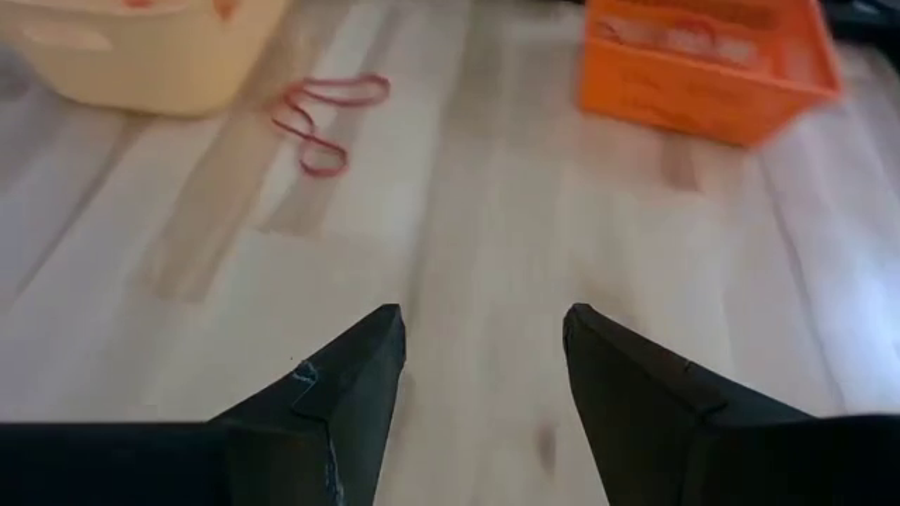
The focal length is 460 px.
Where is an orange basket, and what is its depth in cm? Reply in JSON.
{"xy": [708, 68], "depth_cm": 26.3}
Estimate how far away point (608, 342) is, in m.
0.085
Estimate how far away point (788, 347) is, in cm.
22.9
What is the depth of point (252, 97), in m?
0.304
